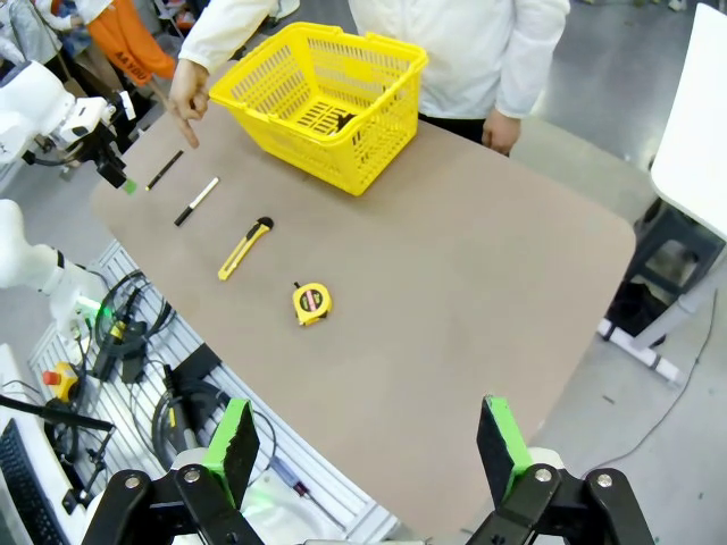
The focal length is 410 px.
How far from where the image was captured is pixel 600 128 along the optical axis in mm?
1826

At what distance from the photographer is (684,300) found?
0.903 metres

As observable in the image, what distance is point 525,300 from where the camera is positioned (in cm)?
59.4

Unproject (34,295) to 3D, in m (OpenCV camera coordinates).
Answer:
(-2.244, 0.089, 2.181)

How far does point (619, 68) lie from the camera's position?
1.990 metres

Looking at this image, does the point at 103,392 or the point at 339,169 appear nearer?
the point at 339,169

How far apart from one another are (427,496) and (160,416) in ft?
1.930

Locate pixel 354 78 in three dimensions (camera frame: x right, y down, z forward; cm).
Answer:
(-1.8, -41.0, 76.3)

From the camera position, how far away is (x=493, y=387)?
0.551 metres

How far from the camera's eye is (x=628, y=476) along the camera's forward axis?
1.181m

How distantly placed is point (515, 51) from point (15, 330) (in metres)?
3.132

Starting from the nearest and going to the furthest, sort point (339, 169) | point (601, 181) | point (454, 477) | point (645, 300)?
1. point (454, 477)
2. point (339, 169)
3. point (645, 300)
4. point (601, 181)

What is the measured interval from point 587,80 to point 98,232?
3.146m

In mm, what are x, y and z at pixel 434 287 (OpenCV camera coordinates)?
(109, 8, 635)

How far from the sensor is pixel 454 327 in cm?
60.0

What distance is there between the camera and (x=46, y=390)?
0.895 m

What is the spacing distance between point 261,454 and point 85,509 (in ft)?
1.538

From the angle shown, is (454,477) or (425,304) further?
(425,304)

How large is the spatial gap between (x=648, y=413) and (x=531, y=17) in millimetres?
1416

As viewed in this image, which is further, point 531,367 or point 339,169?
point 339,169

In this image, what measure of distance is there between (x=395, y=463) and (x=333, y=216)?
1.415 feet

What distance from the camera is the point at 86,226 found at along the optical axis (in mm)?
2306

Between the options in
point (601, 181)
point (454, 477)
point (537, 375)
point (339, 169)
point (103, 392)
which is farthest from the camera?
point (601, 181)
